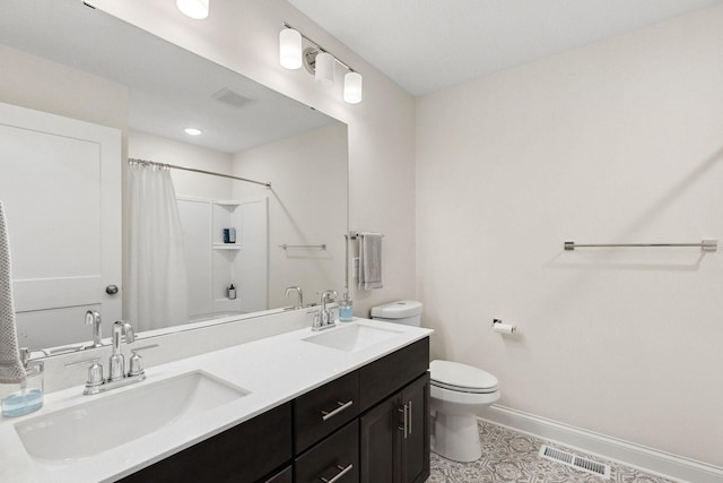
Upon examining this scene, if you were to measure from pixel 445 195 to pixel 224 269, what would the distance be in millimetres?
1709

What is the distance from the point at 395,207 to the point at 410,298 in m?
0.72

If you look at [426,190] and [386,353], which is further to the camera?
[426,190]

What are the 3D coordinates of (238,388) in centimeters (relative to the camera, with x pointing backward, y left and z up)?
(-96, 36, -43)

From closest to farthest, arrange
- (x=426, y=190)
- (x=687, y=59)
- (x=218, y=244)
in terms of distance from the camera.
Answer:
(x=218, y=244) < (x=687, y=59) < (x=426, y=190)

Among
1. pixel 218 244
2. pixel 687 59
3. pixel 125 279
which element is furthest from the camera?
pixel 687 59

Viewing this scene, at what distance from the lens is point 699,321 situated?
66.1 inches

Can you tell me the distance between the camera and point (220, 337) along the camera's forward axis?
134 centimetres

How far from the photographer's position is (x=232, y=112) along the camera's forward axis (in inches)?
57.3

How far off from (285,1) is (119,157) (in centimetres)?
112

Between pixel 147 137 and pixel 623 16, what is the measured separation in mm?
2352

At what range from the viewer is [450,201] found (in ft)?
8.14

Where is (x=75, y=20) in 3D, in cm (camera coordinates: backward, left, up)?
(-103, 89, 68)

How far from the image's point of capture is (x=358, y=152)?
6.79 ft

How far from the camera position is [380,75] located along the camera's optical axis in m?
2.27

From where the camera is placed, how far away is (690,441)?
1702 millimetres

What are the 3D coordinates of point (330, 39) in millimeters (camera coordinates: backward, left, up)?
(-1879, 177, 1151)

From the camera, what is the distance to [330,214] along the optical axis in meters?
1.90

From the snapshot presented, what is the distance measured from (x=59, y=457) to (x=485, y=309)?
2211mm

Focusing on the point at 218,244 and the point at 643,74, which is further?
the point at 643,74

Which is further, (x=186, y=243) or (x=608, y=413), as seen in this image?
(x=608, y=413)

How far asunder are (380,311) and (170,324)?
1.22 m

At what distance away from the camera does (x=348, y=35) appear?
1.88 meters
